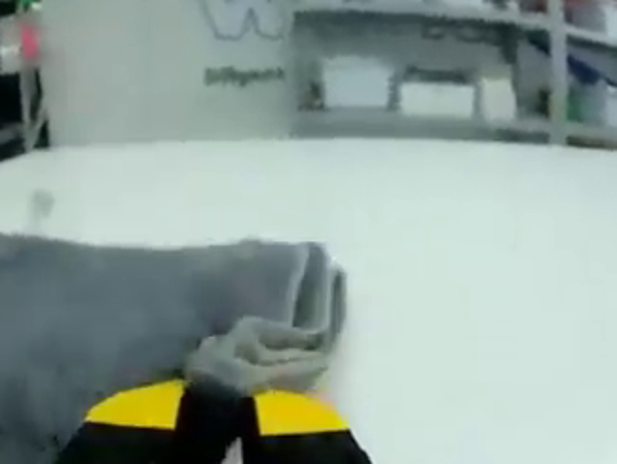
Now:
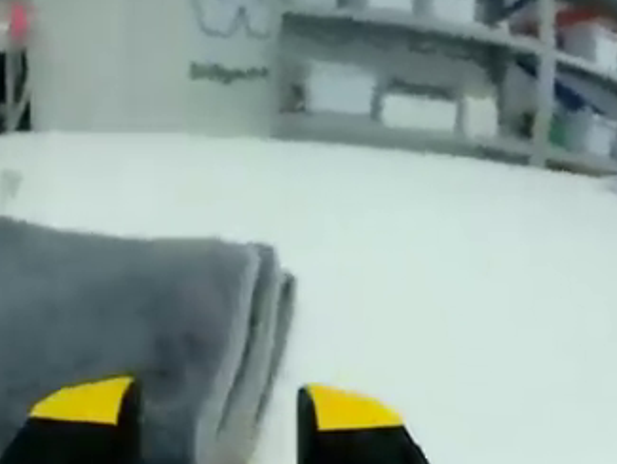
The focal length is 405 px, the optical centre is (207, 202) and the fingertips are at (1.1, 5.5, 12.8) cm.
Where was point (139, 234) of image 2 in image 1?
[173, 245]
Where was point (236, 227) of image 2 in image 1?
[268, 228]
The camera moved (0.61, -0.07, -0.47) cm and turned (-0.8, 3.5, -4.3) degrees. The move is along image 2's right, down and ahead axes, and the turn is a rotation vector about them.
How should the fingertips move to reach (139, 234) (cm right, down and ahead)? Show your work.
Match in image 1: (173, 245)
Lens distortion: small
Without the rotation = (173, 245) rotated by (0.8, -3.5, 4.3) degrees = (145, 236)
Shift in x = 145 - 139 = 6 px, too small to triangulate
Depth ≈ 36.4 cm
Right of the camera ≈ -6.2 cm
Down from the camera ≈ 3.0 cm
From the fingertips = (right, down, depth) - fingertips = (-6.2, 3.0, 36.4) - (1.1, 5.5, 12.8) = (-7.3, -2.5, 23.6) cm
If I closed now, would that point be between the fingertips? no
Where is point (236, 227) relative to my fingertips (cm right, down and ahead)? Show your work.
Match in image 1: (268, 228)
Lens distortion: small
Without the rotation = (268, 228) rotated by (0.8, -3.5, 4.3) degrees = (241, 226)
Shift in x = 241 - 236 = 5 px, too small to triangulate
Depth ≈ 38.9 cm
Right of the camera = (x - centre x) · depth / focal length = (236 - 207) · 38.9 / 405 = 2.8 cm
Down from the camera = (y - centre y) · depth / focal length = (227 - 202) · 38.9 / 405 = 2.4 cm
From the fingertips = (right, down, depth) - fingertips = (2.8, 2.4, 38.9) - (1.1, 5.5, 12.8) = (1.7, -3.1, 26.1) cm
If I closed now, would that point be between the fingertips? no
